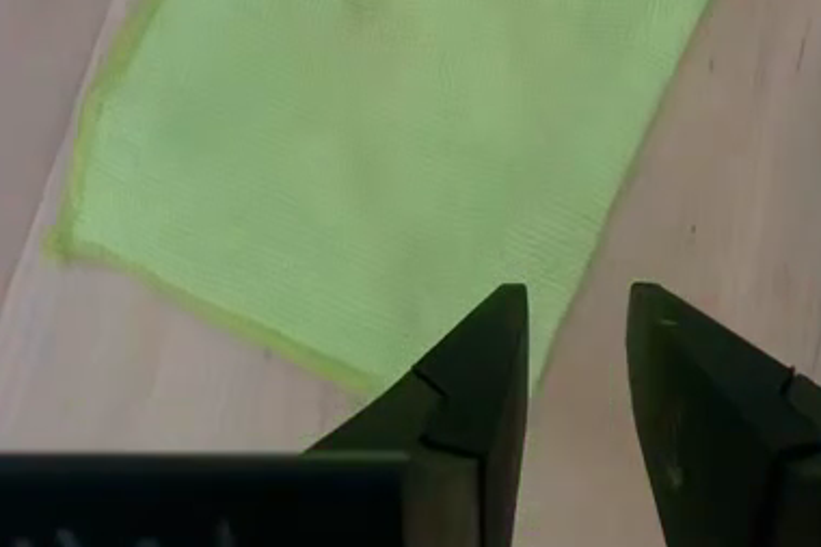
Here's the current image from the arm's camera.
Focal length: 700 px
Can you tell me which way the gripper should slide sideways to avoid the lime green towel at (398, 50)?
right
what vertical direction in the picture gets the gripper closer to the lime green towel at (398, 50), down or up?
up
